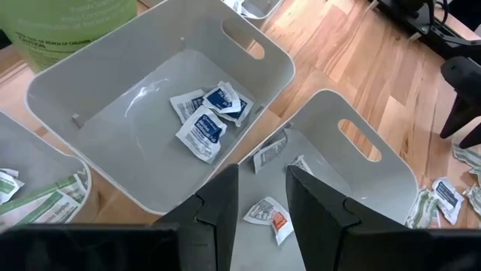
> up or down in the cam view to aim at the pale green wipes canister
up
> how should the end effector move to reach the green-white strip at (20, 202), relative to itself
left by 18.8 centimetres, then down by 5.9 centimetres, then forward by 6.7 centimetres
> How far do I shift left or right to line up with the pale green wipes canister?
left by 14.4 centimetres
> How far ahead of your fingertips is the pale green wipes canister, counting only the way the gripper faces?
8.6 centimetres
